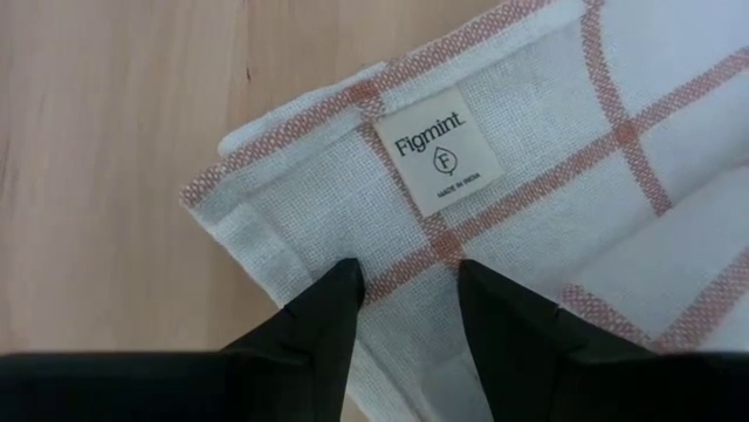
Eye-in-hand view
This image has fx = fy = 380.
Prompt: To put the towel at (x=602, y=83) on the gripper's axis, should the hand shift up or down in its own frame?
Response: Up.

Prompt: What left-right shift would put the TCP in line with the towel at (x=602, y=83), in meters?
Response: 0.059 m right.

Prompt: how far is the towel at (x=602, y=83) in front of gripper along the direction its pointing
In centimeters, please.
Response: 2.7 cm.

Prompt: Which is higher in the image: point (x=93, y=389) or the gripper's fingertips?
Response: The gripper's fingertips.

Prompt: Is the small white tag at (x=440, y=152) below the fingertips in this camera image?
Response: No.

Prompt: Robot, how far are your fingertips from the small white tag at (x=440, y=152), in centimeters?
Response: 3.8 cm.

